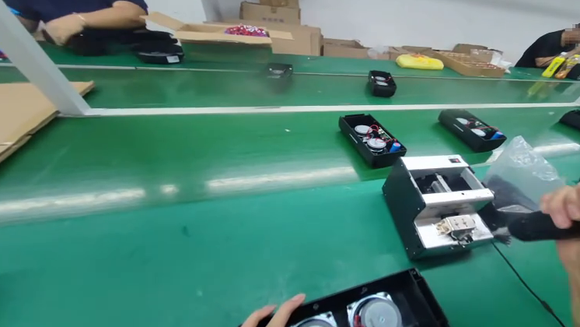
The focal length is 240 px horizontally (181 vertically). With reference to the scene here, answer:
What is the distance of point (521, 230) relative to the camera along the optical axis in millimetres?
202

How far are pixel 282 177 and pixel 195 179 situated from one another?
176 mm

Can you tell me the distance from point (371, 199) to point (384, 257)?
14.4cm

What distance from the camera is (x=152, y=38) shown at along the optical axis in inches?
48.76

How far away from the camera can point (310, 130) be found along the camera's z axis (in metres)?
0.710

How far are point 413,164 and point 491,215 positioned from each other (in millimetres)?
205

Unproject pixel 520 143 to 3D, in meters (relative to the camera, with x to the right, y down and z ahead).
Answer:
(0.409, -0.043, 0.340)

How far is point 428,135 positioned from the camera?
0.656 metres

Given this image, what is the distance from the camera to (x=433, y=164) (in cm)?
37.8

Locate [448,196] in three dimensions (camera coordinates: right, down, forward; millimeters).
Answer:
(234, 69, 327)

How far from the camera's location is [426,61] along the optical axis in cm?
115.9

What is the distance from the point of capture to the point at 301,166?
2.034ft

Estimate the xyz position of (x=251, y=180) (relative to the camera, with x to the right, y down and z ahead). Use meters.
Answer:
(-0.075, 0.047, 0.597)

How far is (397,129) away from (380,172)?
222 millimetres

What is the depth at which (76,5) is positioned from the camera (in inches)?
49.46

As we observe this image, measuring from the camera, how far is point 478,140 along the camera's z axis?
620 mm
